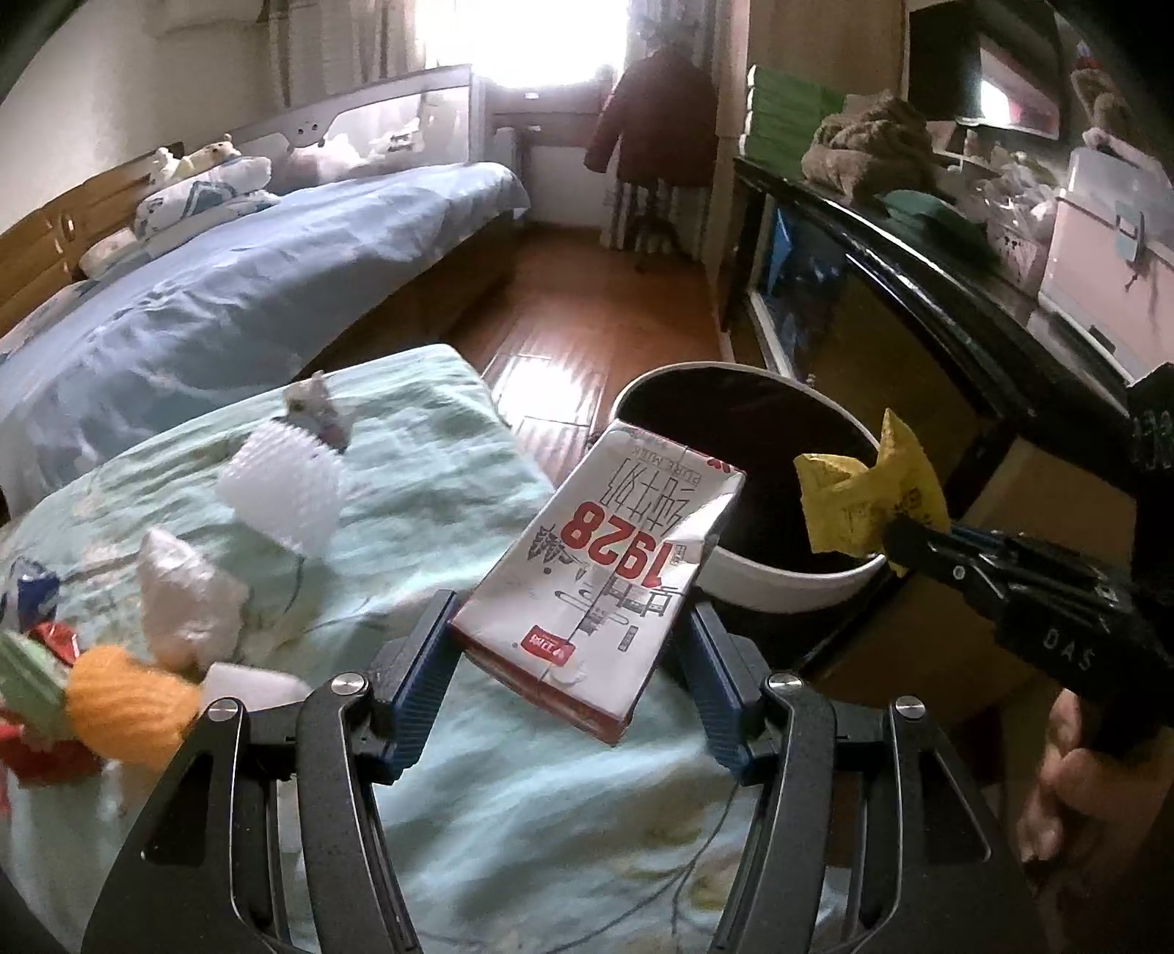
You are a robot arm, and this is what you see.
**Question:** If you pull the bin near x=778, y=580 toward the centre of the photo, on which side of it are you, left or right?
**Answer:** Left

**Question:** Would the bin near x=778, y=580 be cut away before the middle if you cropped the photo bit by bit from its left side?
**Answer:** No

